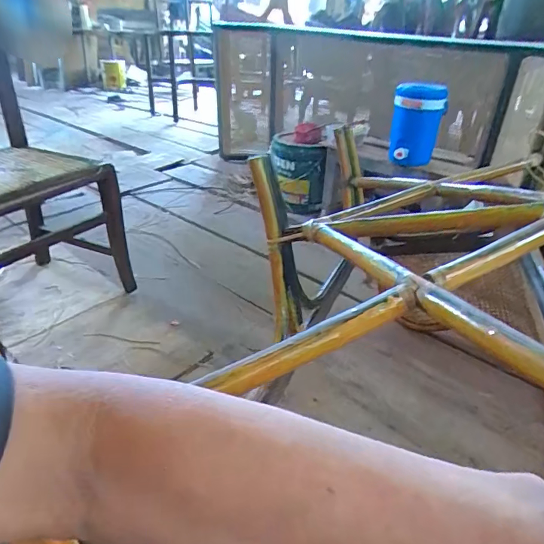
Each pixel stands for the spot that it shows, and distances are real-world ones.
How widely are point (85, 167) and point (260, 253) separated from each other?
760 mm

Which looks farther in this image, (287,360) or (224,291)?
(224,291)

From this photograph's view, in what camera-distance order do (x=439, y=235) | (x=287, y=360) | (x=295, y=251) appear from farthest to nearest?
(x=295, y=251), (x=439, y=235), (x=287, y=360)

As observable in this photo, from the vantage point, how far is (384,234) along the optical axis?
683 mm

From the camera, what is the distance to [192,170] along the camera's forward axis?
2.668 m

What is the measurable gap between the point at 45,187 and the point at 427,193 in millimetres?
982

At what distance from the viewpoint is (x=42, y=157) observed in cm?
135.5

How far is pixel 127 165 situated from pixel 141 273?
1.302 meters

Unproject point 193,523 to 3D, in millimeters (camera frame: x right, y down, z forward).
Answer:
(-34, 111, 189)

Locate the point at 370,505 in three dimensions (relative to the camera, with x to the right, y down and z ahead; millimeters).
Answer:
(44, 103, 189)

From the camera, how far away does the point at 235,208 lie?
83.05 inches

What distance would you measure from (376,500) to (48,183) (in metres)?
1.241

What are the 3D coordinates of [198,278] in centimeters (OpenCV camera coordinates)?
(-27.8, 2.4, 161.6)

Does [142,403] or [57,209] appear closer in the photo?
[142,403]

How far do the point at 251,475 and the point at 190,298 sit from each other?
1396mm

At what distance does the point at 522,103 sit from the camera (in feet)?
5.509

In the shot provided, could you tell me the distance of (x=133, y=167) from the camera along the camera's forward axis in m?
2.599

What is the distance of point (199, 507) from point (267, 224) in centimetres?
57.9

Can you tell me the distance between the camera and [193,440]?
197mm

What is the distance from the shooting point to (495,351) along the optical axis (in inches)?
12.47

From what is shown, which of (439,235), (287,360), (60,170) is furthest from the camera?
(60,170)

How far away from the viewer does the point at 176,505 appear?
7.46 inches
